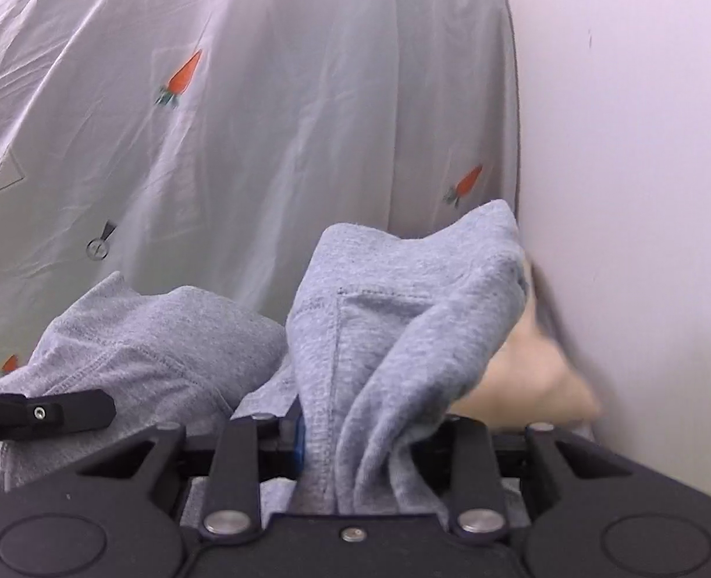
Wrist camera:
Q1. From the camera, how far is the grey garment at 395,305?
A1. 119 mm from the camera.

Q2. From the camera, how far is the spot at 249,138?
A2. 422 mm from the camera.

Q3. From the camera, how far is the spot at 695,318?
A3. 236 mm from the camera.

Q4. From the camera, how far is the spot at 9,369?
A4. 496 mm from the camera.

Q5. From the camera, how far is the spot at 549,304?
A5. 456 mm from the camera.

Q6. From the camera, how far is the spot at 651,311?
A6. 286 mm from the camera.

